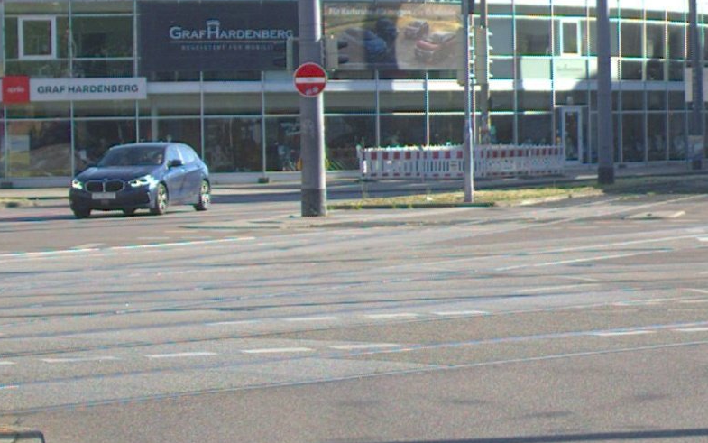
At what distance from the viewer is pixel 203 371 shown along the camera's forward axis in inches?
792

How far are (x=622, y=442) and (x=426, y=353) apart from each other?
18.8 feet

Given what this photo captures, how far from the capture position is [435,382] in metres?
19.1

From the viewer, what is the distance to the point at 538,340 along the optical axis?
22532 millimetres

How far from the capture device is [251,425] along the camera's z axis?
16419mm

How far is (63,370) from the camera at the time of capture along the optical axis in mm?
20196

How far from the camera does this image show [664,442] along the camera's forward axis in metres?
15.8

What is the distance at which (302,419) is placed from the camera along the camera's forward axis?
1683 centimetres

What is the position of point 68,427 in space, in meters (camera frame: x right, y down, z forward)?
(-1.50, 1.07, 16.26)

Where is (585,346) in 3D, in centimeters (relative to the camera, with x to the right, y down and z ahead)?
(164, 87, 2182)

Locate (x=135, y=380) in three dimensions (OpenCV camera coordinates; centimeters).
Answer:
(-136, 98, 1939)

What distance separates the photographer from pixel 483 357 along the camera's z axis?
20730mm

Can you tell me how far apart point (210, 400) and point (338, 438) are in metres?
2.30

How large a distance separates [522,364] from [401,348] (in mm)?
2009

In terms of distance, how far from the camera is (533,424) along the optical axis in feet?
54.5
